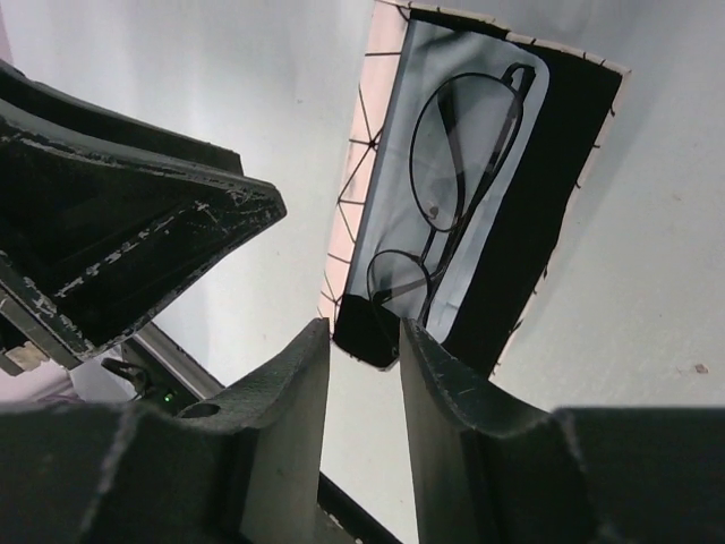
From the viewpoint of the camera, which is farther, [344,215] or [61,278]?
[344,215]

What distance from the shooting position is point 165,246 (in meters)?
0.144

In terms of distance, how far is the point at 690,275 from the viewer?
15.7 centimetres

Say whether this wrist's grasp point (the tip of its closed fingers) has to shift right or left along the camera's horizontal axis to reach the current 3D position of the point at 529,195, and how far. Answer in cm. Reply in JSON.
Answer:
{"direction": "right", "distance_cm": 6.0}

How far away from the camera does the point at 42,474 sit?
31mm

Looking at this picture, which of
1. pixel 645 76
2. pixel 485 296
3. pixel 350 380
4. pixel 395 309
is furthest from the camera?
pixel 350 380

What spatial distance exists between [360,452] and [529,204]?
0.230 meters

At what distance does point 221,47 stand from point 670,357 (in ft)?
0.895

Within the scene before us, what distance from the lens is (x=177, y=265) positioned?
15.0cm

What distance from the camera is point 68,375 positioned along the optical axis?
71.0 centimetres

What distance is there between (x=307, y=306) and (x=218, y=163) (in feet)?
0.416

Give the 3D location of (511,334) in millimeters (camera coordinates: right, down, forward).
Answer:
(53, 22, 162)

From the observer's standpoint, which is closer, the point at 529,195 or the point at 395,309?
the point at 529,195

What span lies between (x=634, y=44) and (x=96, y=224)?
17.8 centimetres

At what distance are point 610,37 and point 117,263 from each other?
17.5 cm

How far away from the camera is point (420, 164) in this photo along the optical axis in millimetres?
199

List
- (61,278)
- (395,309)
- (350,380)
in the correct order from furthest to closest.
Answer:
1. (350,380)
2. (395,309)
3. (61,278)

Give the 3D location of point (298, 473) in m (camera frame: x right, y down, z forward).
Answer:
(-0.013, 0.037, 0.082)

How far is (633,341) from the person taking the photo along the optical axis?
0.581 ft

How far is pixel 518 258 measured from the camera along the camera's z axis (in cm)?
16.3

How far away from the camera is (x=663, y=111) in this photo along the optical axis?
0.476 ft

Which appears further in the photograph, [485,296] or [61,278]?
[485,296]

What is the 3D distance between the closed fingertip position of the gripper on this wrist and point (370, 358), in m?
0.083

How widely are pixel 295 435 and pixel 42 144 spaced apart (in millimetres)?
96

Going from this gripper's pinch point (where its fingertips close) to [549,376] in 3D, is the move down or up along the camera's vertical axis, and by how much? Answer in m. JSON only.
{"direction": "down", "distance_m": 0.031}

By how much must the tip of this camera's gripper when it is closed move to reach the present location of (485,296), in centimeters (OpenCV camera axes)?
(5.0, -0.8, 3.5)

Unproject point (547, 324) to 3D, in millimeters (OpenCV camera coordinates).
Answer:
(80, 22, 197)
